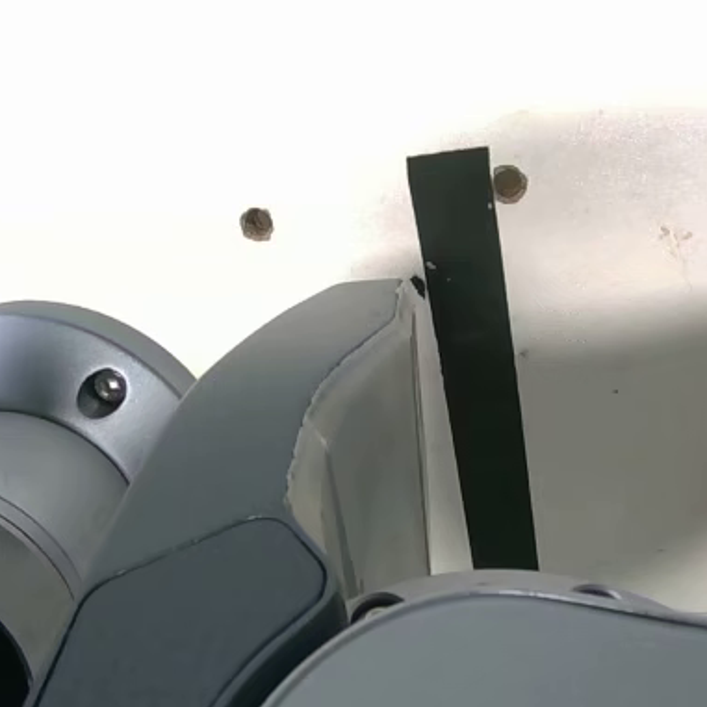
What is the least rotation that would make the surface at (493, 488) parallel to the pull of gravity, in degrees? 89 deg
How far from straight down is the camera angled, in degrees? 26 deg
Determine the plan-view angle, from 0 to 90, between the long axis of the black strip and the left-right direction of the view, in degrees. 78 deg
